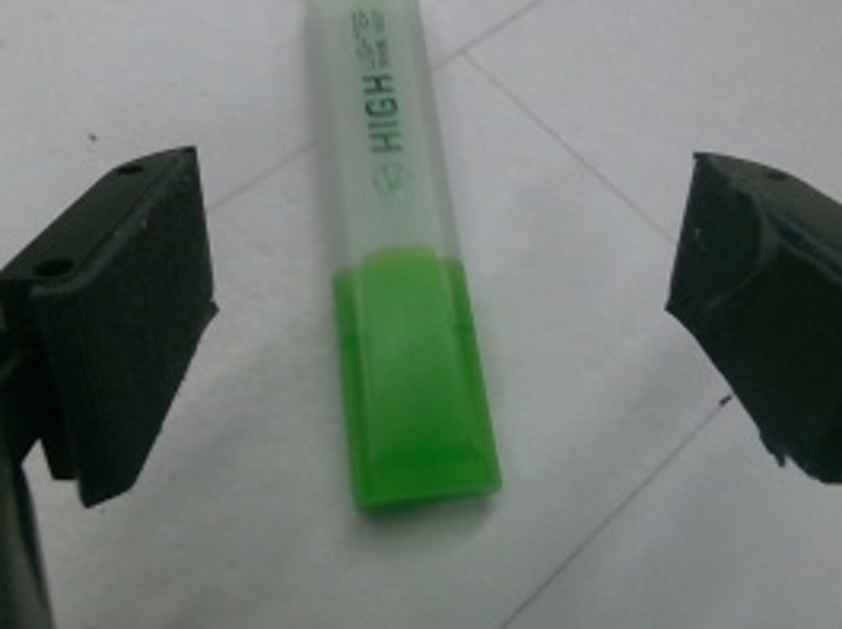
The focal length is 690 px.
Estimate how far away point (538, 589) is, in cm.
11.3
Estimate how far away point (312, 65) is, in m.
0.16
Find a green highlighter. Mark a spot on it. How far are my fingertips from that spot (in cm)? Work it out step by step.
Where the fingertips would meet: pixel (427, 231), depth ≈ 10.8 cm
Green highlighter: pixel (401, 233), depth ≈ 12.7 cm
Ahead = object depth − fingertip depth = 12.7 − 10.8 = 1.9 cm
Right of the fingertips ≈ -0.4 cm
Down from the fingertips ≈ 0.0 cm
Distance = √(ahead² + right² + down²) = √(1.9² + (-0.4)² + 0.0²) = 1.9 cm
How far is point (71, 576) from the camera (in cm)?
11.2
